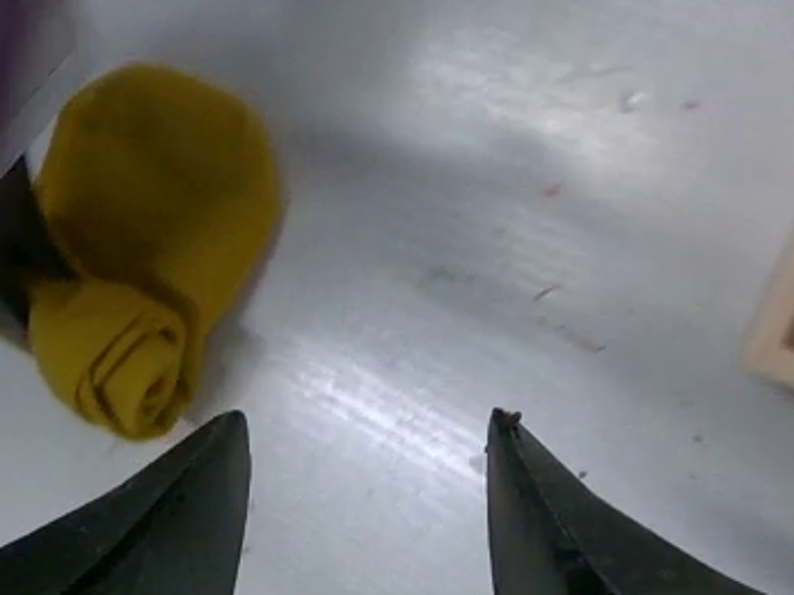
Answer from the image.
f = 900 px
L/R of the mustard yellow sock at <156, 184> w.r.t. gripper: left
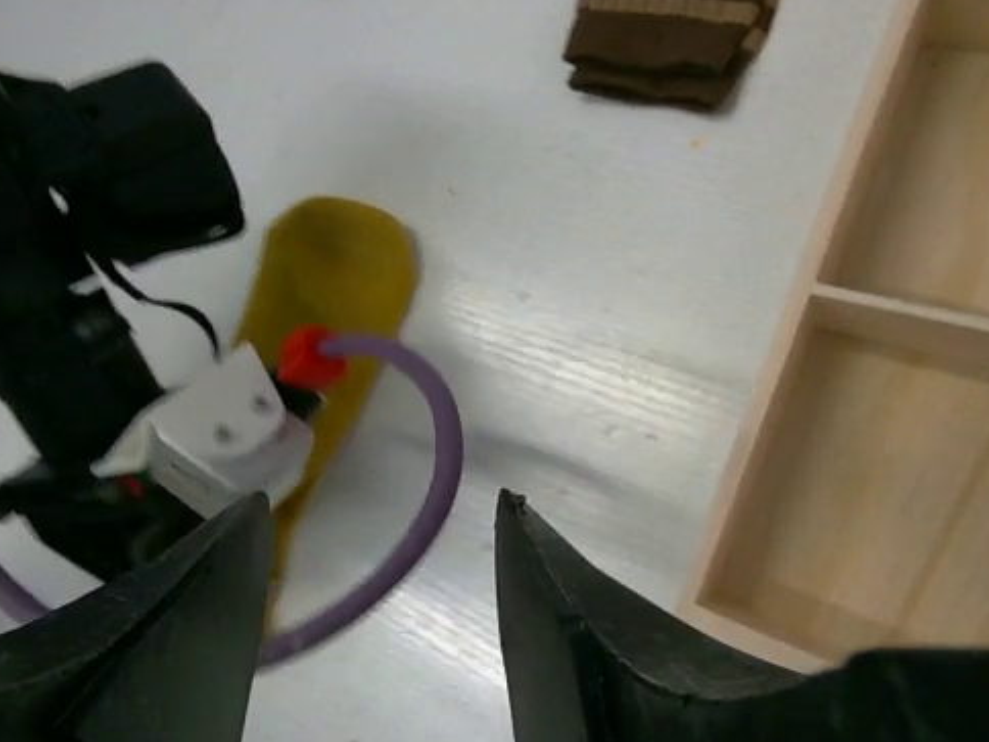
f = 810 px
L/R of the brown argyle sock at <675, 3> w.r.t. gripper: right
